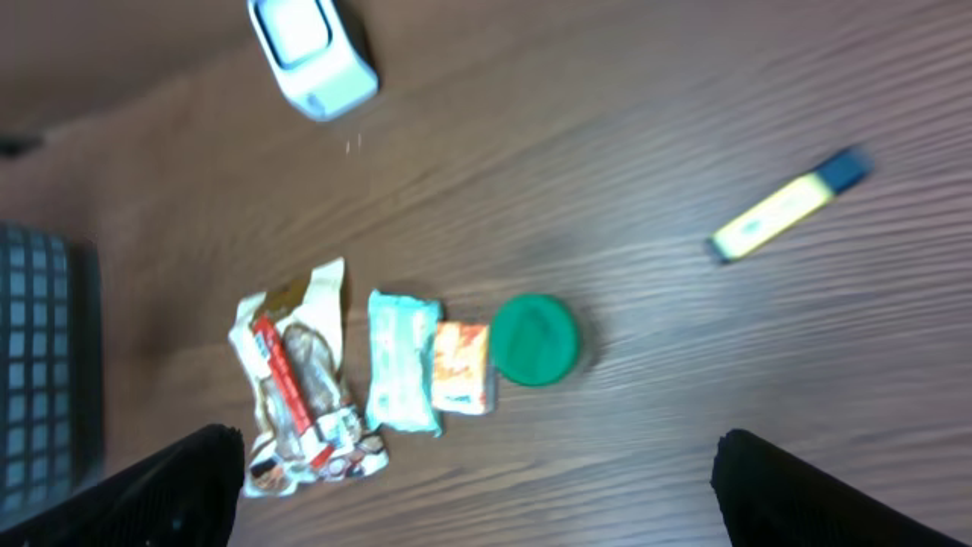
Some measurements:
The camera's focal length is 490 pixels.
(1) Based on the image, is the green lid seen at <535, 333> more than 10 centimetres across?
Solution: no
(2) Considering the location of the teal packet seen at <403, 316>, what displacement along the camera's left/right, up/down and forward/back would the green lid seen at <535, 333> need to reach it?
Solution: left by 10.8 centimetres; up by 0.2 centimetres; forward by 10.1 centimetres
